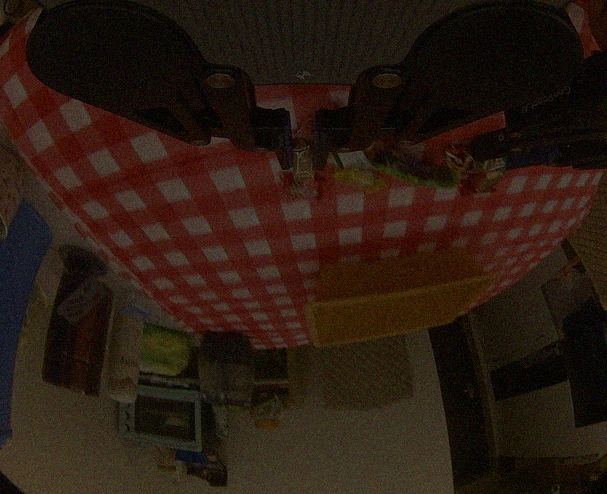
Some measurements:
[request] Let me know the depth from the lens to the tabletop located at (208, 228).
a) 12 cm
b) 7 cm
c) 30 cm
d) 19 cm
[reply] c)
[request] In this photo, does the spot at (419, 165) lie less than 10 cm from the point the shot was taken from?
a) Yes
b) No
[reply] b)
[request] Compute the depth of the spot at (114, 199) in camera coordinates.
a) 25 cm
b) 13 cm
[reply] a)
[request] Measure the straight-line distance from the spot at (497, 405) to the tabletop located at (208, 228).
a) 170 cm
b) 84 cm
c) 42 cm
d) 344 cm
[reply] d)
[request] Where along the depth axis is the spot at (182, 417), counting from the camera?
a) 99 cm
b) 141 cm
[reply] a)
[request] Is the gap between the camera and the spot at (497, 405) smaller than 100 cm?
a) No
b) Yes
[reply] a)
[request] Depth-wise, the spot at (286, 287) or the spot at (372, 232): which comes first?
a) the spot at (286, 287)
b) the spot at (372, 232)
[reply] b)
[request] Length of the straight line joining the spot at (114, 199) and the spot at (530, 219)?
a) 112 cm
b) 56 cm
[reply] b)
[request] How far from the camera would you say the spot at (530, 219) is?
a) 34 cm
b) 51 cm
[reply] a)
